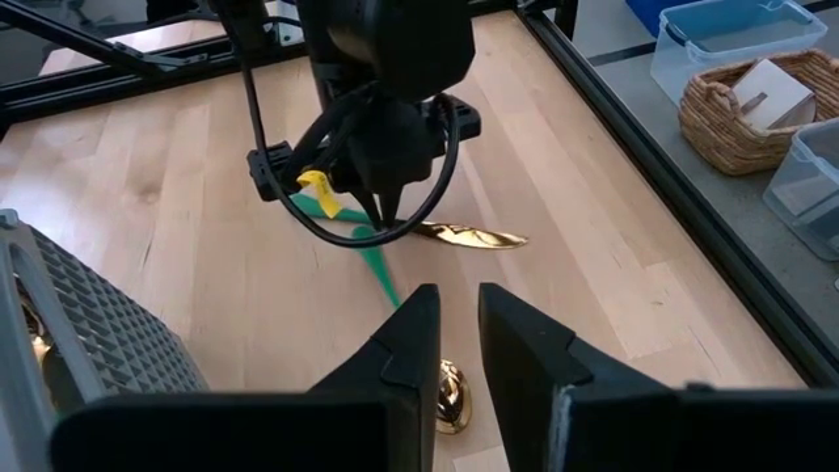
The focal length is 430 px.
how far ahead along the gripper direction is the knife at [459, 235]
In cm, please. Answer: 26.6 centimetres
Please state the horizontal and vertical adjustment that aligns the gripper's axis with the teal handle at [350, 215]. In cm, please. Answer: 7.5 centimetres left / 7.2 centimetres down
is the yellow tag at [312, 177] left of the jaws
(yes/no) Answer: yes
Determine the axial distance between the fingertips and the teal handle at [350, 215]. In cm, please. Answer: 29.7 centimetres
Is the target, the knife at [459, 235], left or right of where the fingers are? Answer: right
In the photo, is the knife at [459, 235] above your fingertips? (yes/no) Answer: yes
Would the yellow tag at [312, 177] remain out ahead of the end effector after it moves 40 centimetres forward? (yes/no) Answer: no
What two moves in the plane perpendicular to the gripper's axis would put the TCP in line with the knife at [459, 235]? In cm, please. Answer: 2.7 centimetres right / 8.1 centimetres down
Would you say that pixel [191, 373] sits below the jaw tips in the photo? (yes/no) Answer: yes
